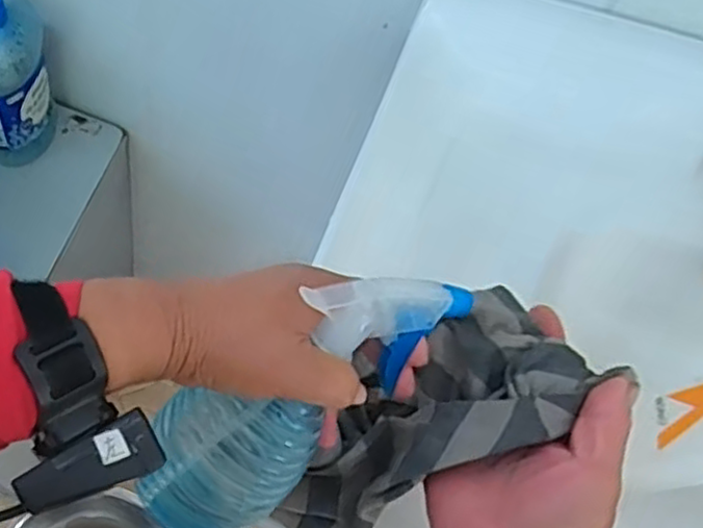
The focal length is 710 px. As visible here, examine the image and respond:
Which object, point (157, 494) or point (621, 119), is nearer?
point (157, 494)

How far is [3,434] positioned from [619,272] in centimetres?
55.3

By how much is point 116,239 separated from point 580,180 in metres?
0.661

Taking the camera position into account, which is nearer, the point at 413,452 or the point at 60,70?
the point at 413,452

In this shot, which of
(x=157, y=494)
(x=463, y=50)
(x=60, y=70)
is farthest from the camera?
(x=60, y=70)

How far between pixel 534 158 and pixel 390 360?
33.7 centimetres

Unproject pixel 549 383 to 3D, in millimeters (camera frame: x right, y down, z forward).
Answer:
(94, 64, 394)

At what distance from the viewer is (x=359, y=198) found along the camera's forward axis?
1.935ft

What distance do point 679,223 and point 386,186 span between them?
251 mm

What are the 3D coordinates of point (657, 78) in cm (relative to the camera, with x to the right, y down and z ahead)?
(22.7, -14.0, 67.1)

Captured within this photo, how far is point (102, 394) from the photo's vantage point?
316 millimetres

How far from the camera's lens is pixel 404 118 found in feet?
2.047

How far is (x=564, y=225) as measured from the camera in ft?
2.210

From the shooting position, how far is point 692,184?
68.5cm

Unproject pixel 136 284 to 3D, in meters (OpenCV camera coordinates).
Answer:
(-0.100, 0.010, 0.316)

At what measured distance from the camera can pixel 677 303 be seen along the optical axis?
69.5 cm

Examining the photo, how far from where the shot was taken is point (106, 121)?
3.143 feet

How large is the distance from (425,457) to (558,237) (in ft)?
1.089

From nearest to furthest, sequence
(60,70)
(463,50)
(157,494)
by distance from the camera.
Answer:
(157,494)
(463,50)
(60,70)

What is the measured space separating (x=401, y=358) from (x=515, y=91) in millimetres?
345

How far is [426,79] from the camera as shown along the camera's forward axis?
2.060 ft

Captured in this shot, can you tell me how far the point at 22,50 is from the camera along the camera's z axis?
76.1cm

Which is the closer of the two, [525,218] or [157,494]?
[157,494]
